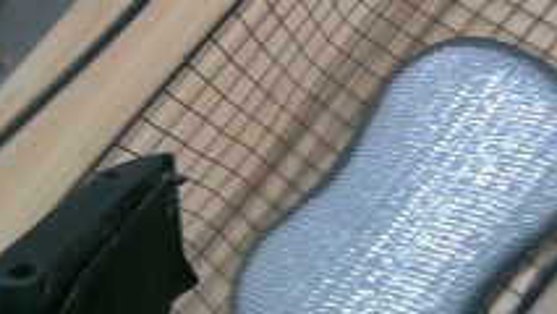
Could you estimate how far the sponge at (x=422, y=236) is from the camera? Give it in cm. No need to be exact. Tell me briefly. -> Somewhere near 21 centimeters.
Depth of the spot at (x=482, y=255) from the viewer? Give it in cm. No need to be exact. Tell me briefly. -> Somewhere near 20 centimeters.
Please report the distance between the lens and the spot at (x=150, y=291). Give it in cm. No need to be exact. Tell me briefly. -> About 8 centimeters.
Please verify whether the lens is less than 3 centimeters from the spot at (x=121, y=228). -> nope
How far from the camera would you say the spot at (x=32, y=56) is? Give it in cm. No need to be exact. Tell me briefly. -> The spot at (x=32, y=56) sits about 38 centimeters away.
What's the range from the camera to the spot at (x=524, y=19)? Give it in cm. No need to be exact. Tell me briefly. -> Estimated at 24 centimeters.
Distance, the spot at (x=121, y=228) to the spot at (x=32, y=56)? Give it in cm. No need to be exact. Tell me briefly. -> Around 34 centimeters.
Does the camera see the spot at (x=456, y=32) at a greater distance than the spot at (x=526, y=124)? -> yep
